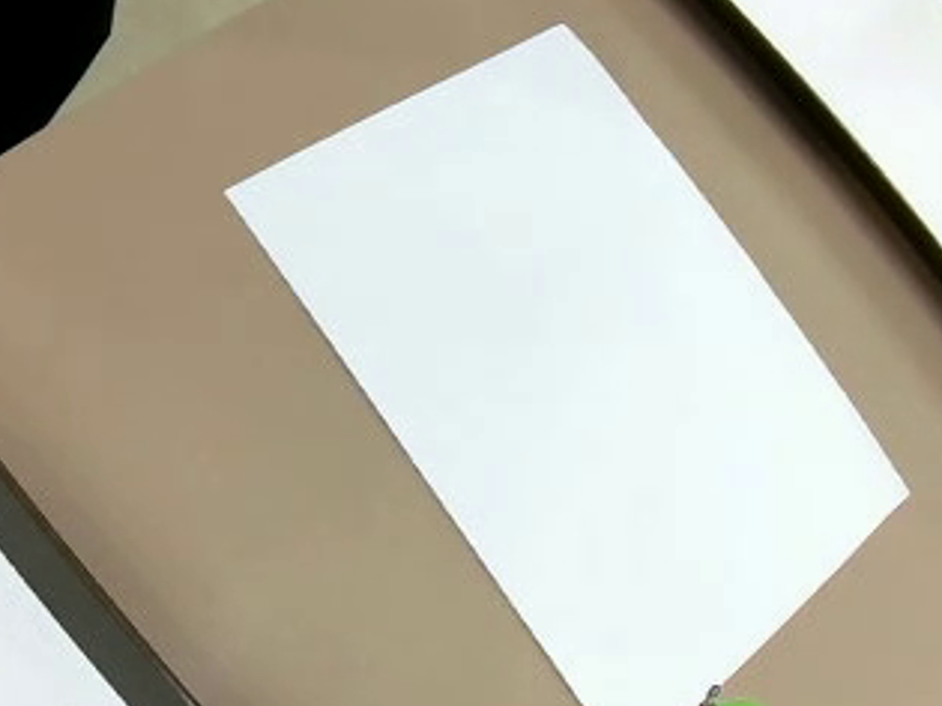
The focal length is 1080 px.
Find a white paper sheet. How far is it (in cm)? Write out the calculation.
Pixel: (530, 288)
Edge pixels: (405, 106), (770, 632)
Apparent size = √((770 − 405)² + (632 − 106)²) = 640 px
True size ≈ 29.2 cm
Depth = focal length × true size ÷ apparent size = 1080 × 29.2 ÷ 640 = 49.3 cm
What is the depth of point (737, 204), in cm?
52.0
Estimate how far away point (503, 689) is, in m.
0.417
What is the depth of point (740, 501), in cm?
46.9
